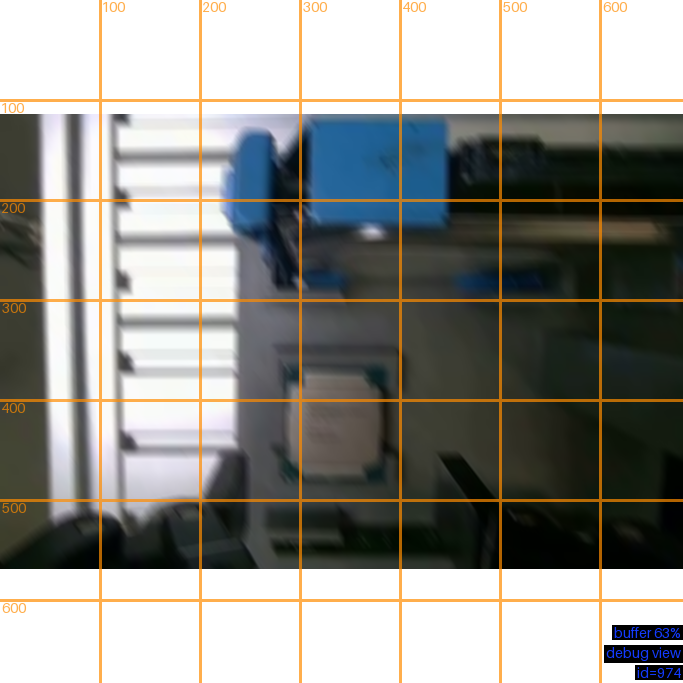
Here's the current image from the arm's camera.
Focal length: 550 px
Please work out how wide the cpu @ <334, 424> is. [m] 0.043 m
